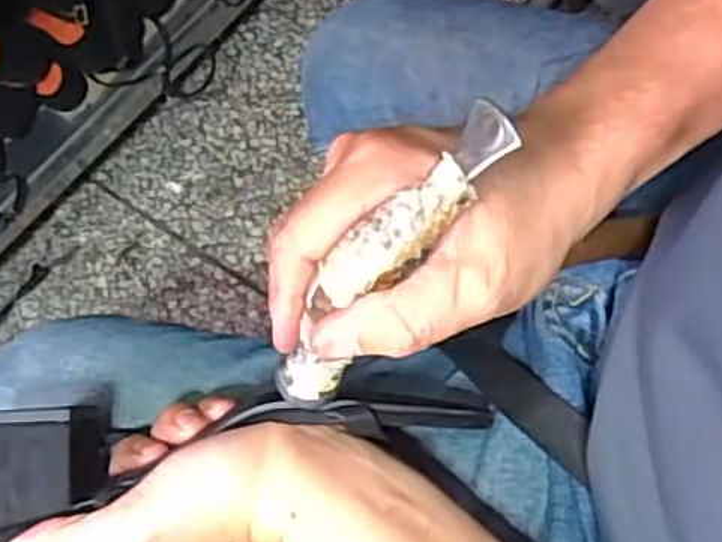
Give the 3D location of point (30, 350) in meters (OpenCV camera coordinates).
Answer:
(-0.181, 0.044, 0.463)

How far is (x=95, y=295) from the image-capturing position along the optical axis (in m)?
1.025

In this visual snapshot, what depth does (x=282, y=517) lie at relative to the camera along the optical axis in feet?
1.077

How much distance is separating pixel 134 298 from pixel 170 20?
0.328 m

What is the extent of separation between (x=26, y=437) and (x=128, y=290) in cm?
69.4

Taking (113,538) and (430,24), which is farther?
(430,24)

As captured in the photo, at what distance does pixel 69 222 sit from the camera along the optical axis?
1056mm

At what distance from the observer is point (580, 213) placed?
33.0 centimetres

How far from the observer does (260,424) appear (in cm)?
35.0

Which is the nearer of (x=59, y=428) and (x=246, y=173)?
(x=59, y=428)

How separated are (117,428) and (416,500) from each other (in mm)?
167

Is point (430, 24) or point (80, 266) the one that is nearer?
point (430, 24)

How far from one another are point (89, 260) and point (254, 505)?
30.47 inches

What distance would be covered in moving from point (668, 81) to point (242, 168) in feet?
2.661

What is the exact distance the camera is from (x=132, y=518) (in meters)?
0.327

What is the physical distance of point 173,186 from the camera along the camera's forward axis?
1.078 m

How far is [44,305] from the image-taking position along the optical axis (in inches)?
39.98

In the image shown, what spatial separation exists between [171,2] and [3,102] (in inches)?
9.13

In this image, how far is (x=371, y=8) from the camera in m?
0.666

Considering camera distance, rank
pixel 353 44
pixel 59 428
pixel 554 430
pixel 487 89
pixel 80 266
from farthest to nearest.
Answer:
1. pixel 80 266
2. pixel 353 44
3. pixel 487 89
4. pixel 554 430
5. pixel 59 428

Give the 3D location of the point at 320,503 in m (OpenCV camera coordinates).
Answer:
(-0.015, 0.088, 0.328)

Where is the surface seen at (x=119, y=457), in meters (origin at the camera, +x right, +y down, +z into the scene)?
(-0.111, 0.086, 0.392)

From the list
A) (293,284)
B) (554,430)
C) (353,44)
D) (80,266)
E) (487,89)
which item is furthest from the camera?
(80,266)
